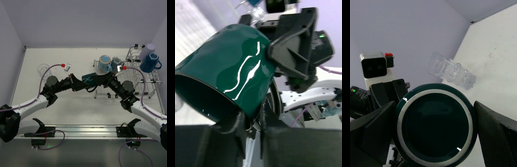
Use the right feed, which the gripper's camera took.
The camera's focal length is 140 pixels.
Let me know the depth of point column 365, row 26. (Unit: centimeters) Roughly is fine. 67
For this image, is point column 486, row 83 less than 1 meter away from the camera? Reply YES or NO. YES
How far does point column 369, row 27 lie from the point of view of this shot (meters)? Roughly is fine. 0.68
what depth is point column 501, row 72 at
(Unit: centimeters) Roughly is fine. 44
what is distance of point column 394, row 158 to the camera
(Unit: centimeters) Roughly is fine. 46
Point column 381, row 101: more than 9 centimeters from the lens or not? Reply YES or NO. YES
